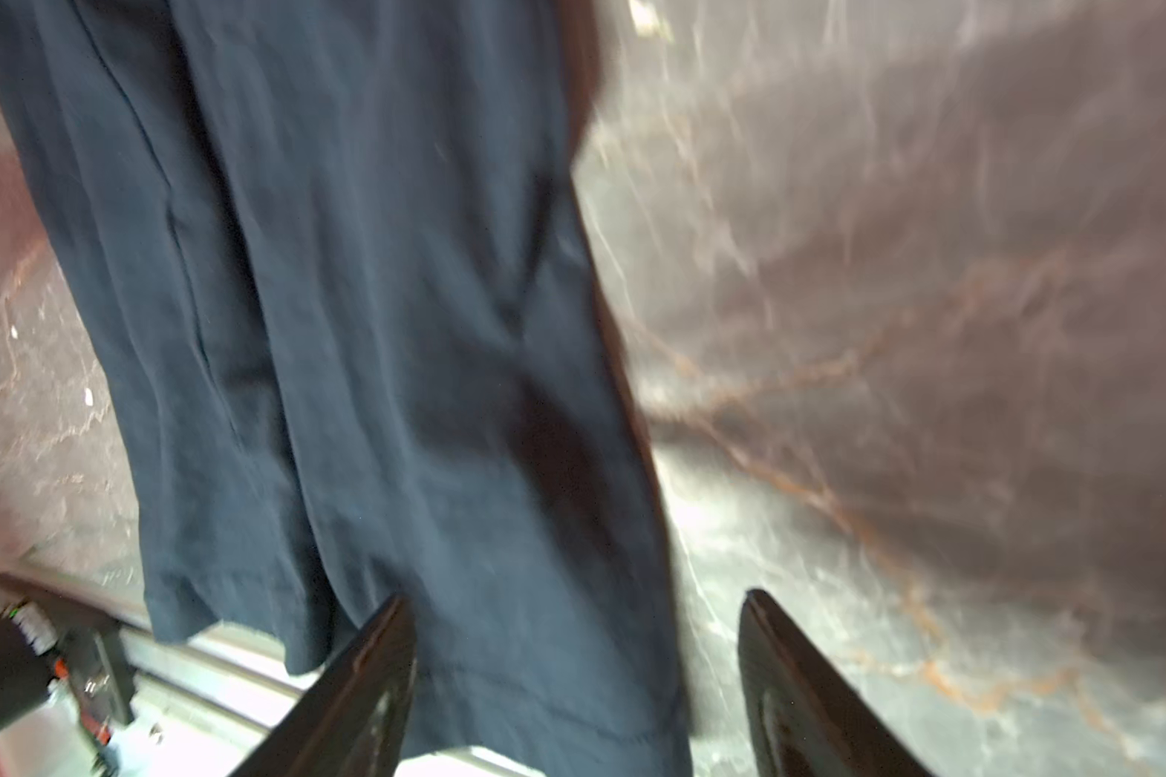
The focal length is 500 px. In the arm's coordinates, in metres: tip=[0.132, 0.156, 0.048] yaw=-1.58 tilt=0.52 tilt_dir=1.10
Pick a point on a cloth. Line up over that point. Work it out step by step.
Cloth: at (330, 286)
Where the gripper would land: (643, 516)
Error right in the image ≈ -0.094 m
Error up in the image ≈ 0.051 m
Image right, in the arm's axes = (cos(yaw), sin(yaw)) = (cos(-1.58), sin(-1.58)) = (-0.009, -1.000)
Image up, in the arm's axes = (-sin(yaw), cos(yaw)) = (1.000, -0.009)
Move = error right × image right + error up × image up = -0.094 × (-0.009, -1.000) + 0.051 × (1.000, -0.009) = (0.052, 0.094) m
New position = tip + move = (0.132, 0.156) + (0.052, 0.094) = (0.184, 0.250) m
Length of the move = √(0.052² + 0.094²) = 0.107 m
Lined up before the move (within 0.02 m)? 0.107 ≥ 0.02, so no
